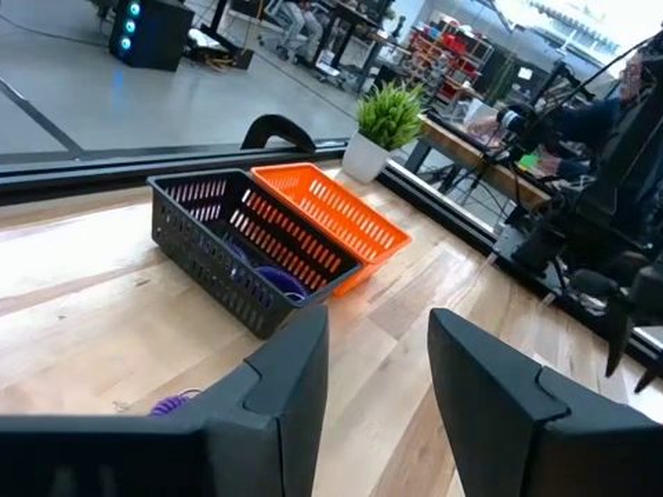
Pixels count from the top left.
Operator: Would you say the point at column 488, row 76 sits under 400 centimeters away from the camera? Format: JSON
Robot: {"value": true}
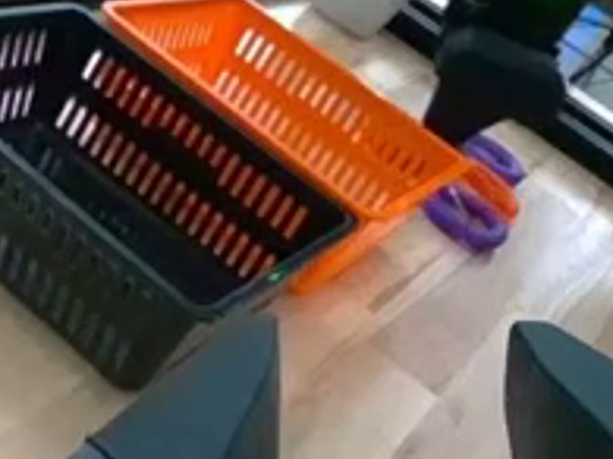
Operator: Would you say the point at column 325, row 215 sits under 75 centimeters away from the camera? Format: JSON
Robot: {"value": true}
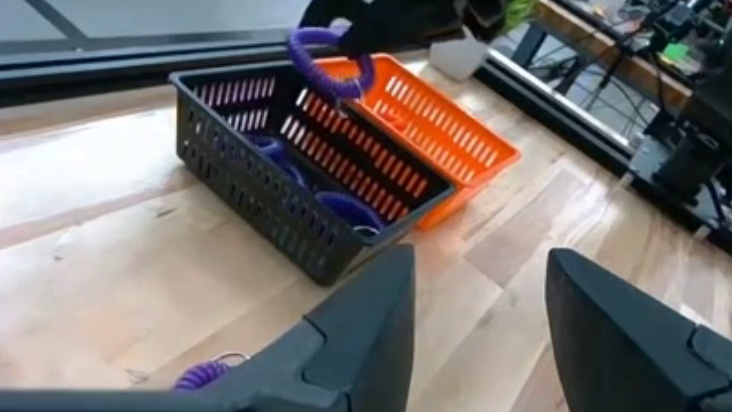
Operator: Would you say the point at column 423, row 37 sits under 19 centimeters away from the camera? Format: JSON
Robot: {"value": false}
